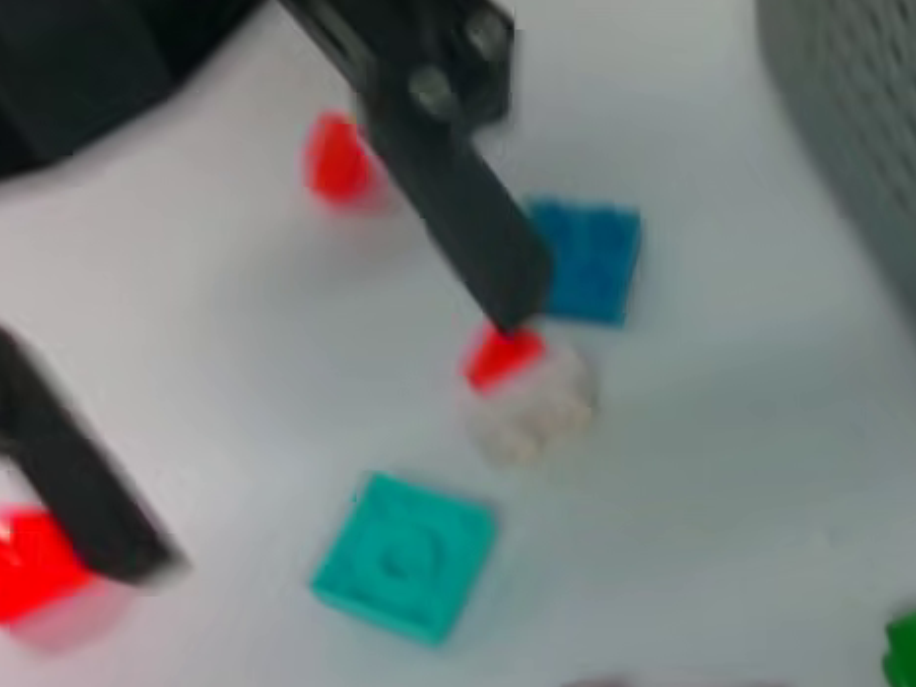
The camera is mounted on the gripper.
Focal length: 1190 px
(1) If the blue block at column 408, row 556 were pushed toward the left edge of the photo, would it get horizontally farther from the small red block at column 14, row 567?
Solution: no
(2) If the blue block at column 408, row 556 were knocked directly away from the small red block at column 14, row 567, would it slide toward the left or right edge of the picture?
Solution: right
